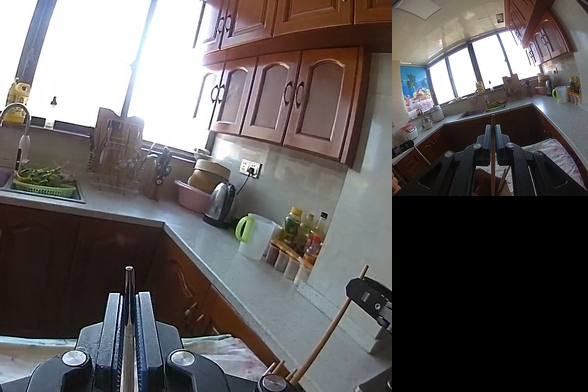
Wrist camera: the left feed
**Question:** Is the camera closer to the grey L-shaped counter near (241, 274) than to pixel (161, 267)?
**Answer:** yes

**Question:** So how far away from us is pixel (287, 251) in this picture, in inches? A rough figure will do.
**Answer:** 44 inches

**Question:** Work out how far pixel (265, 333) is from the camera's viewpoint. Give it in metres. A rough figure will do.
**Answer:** 0.66 metres

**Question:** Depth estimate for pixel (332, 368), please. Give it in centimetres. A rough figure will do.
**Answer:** 57 centimetres

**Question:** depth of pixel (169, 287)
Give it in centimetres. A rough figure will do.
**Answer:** 114 centimetres

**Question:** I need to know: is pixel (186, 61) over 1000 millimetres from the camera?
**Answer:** yes

